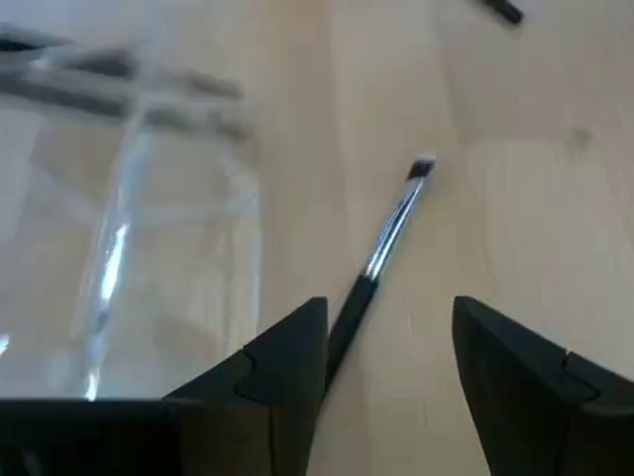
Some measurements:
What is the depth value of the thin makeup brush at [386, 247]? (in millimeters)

157 millimeters.

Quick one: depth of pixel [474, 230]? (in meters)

Estimated at 0.15 meters.

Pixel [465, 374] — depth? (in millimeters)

Roughly 94 millimeters from the viewpoint.

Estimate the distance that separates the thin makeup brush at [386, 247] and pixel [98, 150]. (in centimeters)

It comes to 14 centimeters.

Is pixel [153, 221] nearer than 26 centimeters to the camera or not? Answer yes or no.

yes

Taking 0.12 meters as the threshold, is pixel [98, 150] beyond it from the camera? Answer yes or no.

yes

